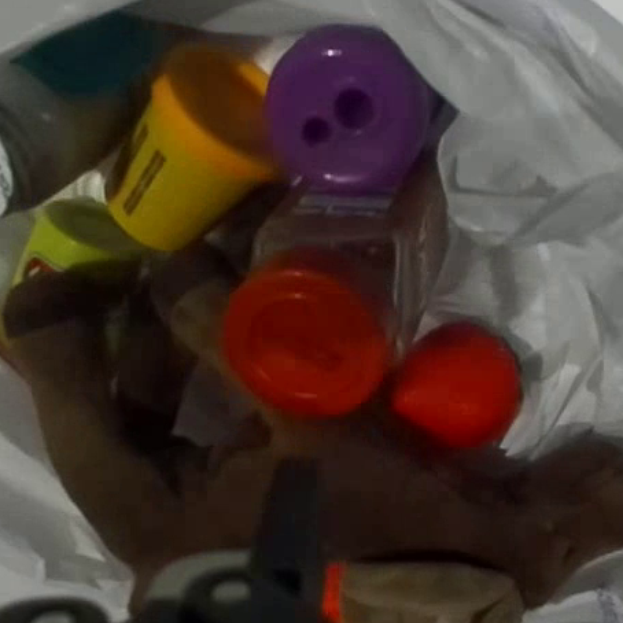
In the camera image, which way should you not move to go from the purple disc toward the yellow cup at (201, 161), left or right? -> Right.
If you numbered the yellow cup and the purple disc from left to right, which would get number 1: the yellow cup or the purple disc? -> The yellow cup.
